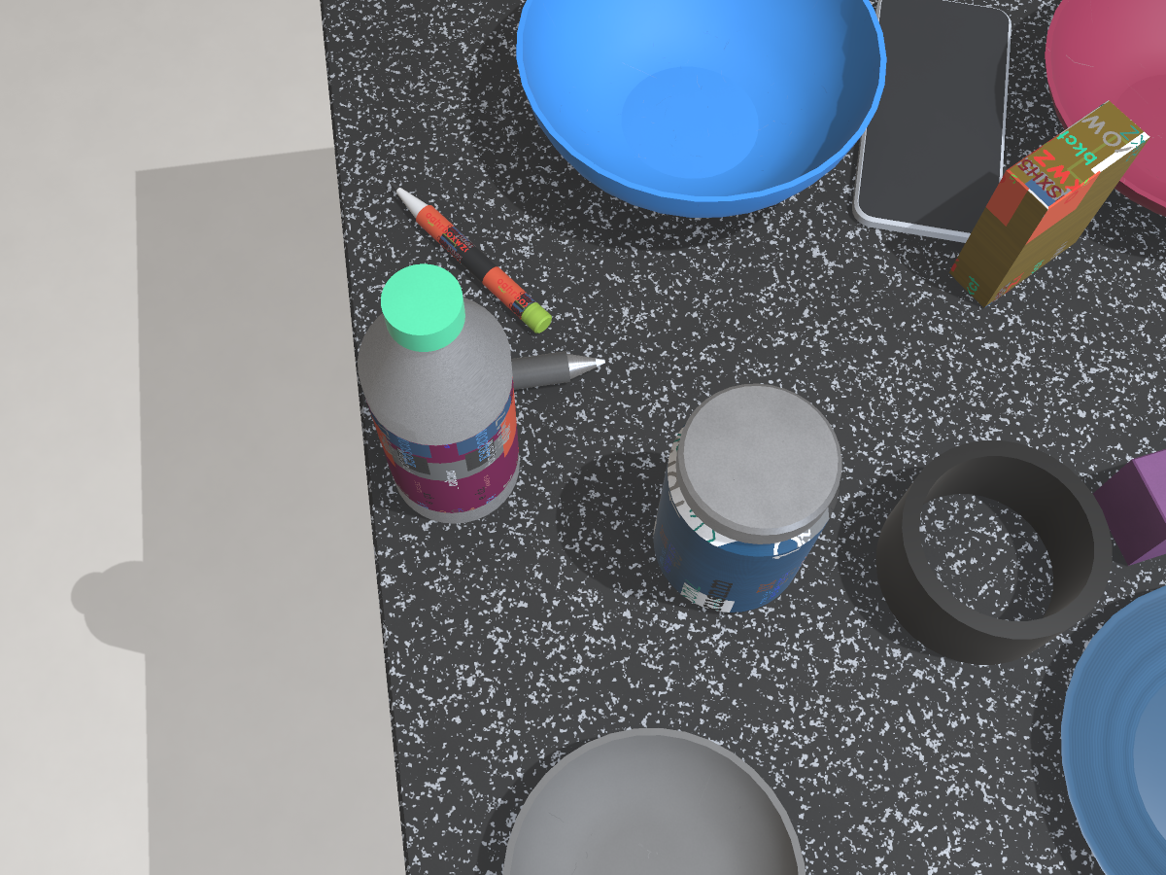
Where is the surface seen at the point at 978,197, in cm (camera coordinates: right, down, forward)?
(21.1, -12.8, 64.9)

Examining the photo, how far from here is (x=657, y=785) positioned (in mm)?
526

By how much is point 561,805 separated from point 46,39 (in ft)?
4.321

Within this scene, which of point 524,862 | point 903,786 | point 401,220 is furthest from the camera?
point 401,220

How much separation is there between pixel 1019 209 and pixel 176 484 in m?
0.936

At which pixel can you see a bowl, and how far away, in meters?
(702, 94), 0.678 meters

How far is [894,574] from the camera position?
1.796ft

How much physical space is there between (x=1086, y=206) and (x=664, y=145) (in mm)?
219

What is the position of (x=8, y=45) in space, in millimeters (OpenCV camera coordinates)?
(-694, -473, 1469)

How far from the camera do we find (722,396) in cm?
48.8

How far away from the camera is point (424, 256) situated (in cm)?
63.8

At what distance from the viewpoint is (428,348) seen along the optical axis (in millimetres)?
449

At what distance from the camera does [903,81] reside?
0.679 meters

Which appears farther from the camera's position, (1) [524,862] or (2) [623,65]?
(2) [623,65]

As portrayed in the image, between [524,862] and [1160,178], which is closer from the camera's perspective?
[524,862]

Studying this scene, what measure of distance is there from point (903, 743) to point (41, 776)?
0.892m

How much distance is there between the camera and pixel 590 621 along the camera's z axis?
0.562m

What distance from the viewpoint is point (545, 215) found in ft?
2.131
